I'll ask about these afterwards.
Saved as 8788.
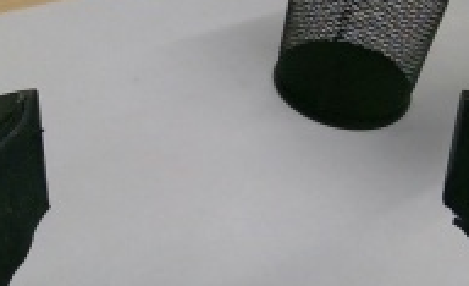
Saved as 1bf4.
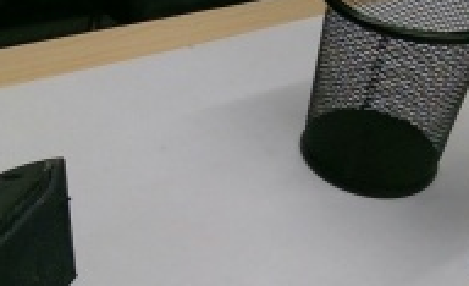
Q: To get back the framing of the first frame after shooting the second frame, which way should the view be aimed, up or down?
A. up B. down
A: B. down
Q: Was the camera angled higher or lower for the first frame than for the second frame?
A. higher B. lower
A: B. lower
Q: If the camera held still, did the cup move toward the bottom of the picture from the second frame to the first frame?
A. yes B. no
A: B. no
